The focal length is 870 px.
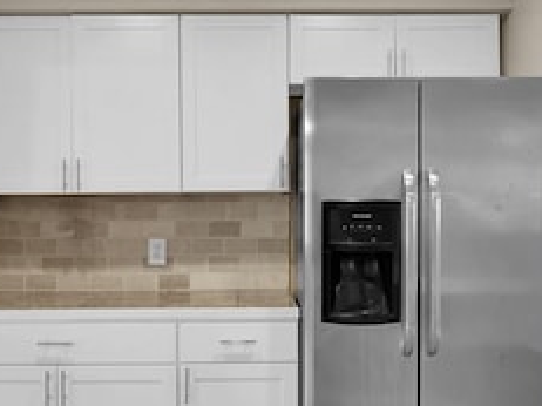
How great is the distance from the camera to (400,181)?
3.14 metres

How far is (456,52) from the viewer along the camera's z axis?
376cm

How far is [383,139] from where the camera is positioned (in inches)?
124

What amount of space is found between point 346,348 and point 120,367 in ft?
2.94

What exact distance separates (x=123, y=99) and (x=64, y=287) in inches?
36.7

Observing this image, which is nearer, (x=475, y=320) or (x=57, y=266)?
(x=475, y=320)

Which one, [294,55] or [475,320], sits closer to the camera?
[475,320]

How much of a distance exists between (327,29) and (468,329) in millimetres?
1416

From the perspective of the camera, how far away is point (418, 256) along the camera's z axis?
3128mm

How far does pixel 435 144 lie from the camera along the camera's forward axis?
316 centimetres

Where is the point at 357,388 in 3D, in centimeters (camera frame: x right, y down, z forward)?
(31, 67, 314)

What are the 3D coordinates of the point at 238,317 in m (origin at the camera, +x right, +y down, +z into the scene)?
(-0.13, 0.45, 3.39)

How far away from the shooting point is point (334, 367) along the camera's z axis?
124 inches

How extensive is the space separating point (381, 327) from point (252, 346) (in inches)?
21.3

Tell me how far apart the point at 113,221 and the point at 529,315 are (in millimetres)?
1906

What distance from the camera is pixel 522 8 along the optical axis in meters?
3.61

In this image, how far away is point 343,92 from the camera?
3.15 m

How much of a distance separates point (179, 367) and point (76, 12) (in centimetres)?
156

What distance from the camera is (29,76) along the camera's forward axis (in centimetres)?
372

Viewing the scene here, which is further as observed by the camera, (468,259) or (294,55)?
(294,55)

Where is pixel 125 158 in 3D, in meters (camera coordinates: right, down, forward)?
(-0.62, -0.19, 3.72)
